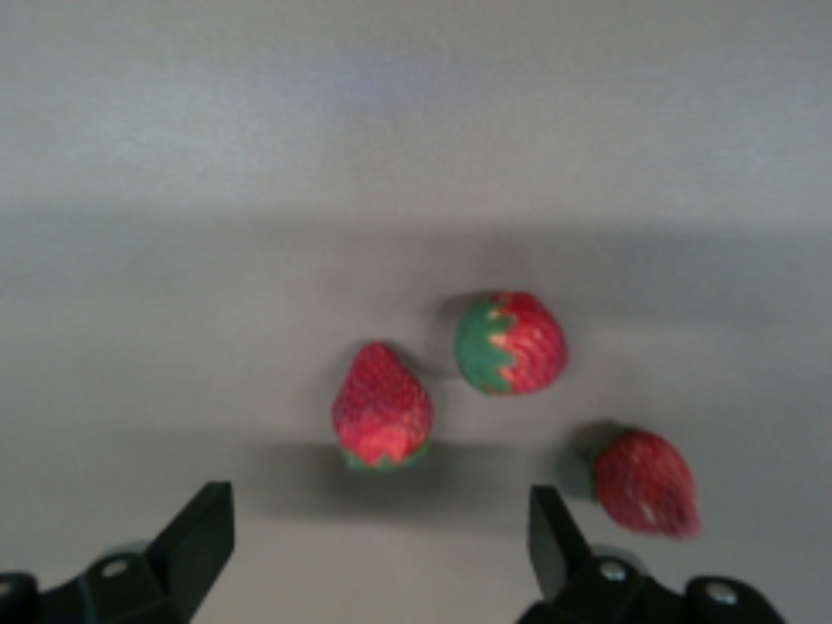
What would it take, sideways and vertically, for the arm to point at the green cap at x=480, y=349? 2.8 cm to the right and 5.2 cm up.
